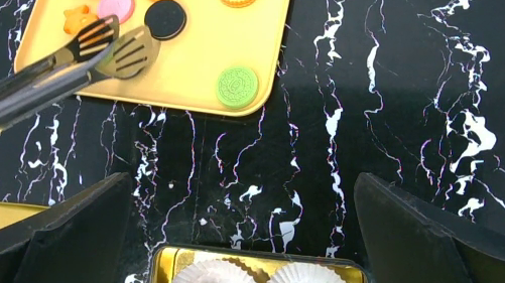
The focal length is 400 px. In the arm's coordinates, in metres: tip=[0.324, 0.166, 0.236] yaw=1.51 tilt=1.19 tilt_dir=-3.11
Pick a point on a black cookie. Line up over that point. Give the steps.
Black cookie: at (164, 18)
Going straight down, the gripper lands at: (300, 227)
Gap right in the image ≈ -0.135 m
Gap up in the image ≈ 0.225 m
Image right, in the arm's axes = (cos(yaw), sin(yaw)) = (cos(1.51), sin(1.51)) = (0.061, 0.998)
Image up, in the arm's axes = (-sin(yaw), cos(yaw)) = (-0.998, 0.061)
Move = gap right × image right + gap up × image up = -0.135 × (0.061, 0.998) + 0.225 × (-0.998, 0.061) = (-0.233, -0.121) m
Goal = tip + move = (0.324, 0.166) + (-0.233, -0.121) = (0.091, 0.045) m
Length of the move = √((-0.233)² + (-0.121)²) = 0.263 m
Lined up before moving (within 0.02 m)? 0.263 ≥ 0.02, so no
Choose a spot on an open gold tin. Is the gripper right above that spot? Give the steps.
Open gold tin: at (262, 255)
Going straight down, the gripper lands at: (300, 227)
Gap right in the image ≈ -0.031 m
Gap up in the image ≈ -0.024 m
Image right, in the arm's axes = (cos(yaw), sin(yaw)) = (cos(1.51), sin(1.51)) = (0.061, 0.998)
Image up, in the arm's axes = (-sin(yaw), cos(yaw)) = (-0.998, 0.061)
Move = gap right × image right + gap up × image up = -0.031 × (0.061, 0.998) + (-0.024) × (-0.998, 0.061) = (0.022, -0.032) m
Goal = tip + move = (0.324, 0.166) + (0.022, -0.032) = (0.346, 0.134) m
Length of the move = √(0.022² + (-0.032)²) = 0.039 m
Lined up (within 0.02 m)? 0.039 ≥ 0.02, so no
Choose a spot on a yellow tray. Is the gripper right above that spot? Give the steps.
Yellow tray: at (175, 88)
Going straight down, the gripper lands at: (300, 227)
Gap right in the image ≈ -0.122 m
Gap up in the image ≈ 0.146 m
Image right, in the arm's axes = (cos(yaw), sin(yaw)) = (cos(1.51), sin(1.51)) = (0.061, 0.998)
Image up, in the arm's axes = (-sin(yaw), cos(yaw)) = (-0.998, 0.061)
Move = gap right × image right + gap up × image up = -0.122 × (0.061, 0.998) + 0.146 × (-0.998, 0.061) = (-0.153, -0.113) m
Goal = tip + move = (0.324, 0.166) + (-0.153, -0.113) = (0.171, 0.053) m
Length of the move = √((-0.153)² + (-0.113)²) = 0.190 m
Lined up (within 0.02 m)? 0.190 ≥ 0.02, so no
